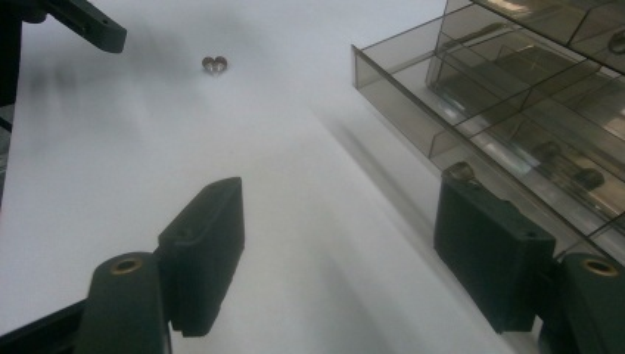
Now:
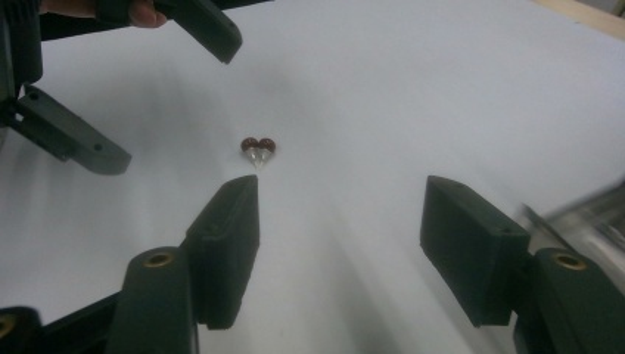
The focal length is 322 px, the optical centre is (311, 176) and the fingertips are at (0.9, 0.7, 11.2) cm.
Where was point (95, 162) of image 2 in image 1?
[103, 38]
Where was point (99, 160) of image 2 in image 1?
[106, 34]
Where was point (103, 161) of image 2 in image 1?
[110, 35]
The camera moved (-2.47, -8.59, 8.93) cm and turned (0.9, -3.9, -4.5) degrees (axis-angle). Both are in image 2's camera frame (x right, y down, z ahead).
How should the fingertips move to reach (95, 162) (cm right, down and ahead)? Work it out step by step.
Same point in image 1: (103, 38)
Lens distortion: small
Corrected for the turn = (103, 38) rotated by (-0.9, 3.9, 4.5) degrees = (145, 35)
Shift in y = 35 − 162 = -127 px
Pixels from centre = 35 − 176 = -141 px
Depth = (focal length × move down − pixels from centre × move ahead) ÷ shift = (322 × (-8.59) − (-141) × 8.93) ÷ (-127) = (-2765.98 − (-1259.13)) ÷ (-127) = -1506.85 ÷ (-127) = 11.9 cm
Right of the camera = (x − centre x) × depth ÷ focal length = (95 − 311) × 11.9 ÷ 322 = -8.0 cm
Down from the camera = (y − centre y) × depth ÷ focal length = (162 − 176) × 11.9 ÷ 322 = -0.5 cm
Offset = (right, down, depth) − fingertips = (-8.0, -0.5, 11.9) − (0.9, 0.7, 11.2) = (-8.9, -1.2, 0.7) cm
Between the fingers? no
